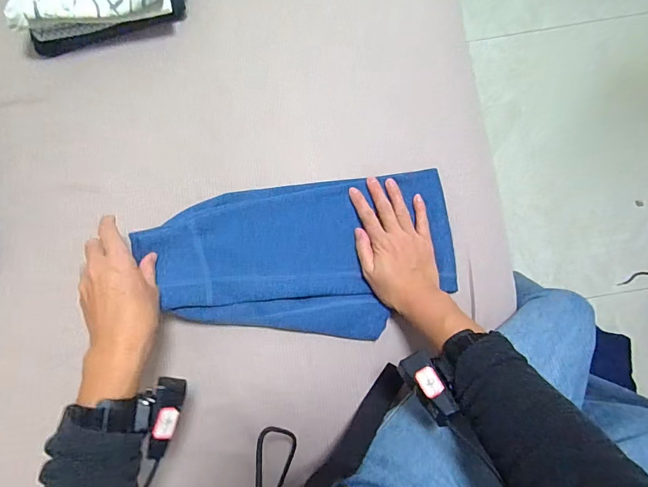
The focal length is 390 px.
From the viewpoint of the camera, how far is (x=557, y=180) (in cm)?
99.5

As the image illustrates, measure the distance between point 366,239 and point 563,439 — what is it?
0.274m

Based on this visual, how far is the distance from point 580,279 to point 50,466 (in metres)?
1.112

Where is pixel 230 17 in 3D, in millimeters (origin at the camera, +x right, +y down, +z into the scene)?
(-133, -319, 548)

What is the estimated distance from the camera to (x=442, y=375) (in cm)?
39.0

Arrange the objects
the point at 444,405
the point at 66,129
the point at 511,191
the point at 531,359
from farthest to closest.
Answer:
the point at 511,191 → the point at 66,129 → the point at 531,359 → the point at 444,405

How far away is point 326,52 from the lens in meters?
0.542

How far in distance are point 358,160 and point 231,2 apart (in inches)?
11.45

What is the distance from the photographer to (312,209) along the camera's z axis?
0.492m

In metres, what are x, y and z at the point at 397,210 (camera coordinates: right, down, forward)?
(0.093, -0.042, 0.491)

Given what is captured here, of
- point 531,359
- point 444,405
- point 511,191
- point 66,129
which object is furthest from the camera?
point 511,191

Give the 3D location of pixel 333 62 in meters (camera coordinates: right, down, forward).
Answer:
(0.013, -0.252, 0.540)

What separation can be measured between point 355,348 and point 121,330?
27.0cm

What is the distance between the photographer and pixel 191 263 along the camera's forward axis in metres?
0.460

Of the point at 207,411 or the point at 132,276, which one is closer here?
the point at 132,276

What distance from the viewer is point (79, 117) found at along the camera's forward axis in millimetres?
529

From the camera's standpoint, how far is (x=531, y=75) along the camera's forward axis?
103.6cm

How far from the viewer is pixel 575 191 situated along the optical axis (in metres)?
0.982

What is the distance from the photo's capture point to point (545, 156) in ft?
3.283

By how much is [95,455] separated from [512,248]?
100.3 centimetres

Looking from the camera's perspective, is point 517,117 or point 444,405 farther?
point 517,117

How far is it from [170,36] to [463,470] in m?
0.647

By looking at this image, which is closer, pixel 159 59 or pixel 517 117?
pixel 159 59
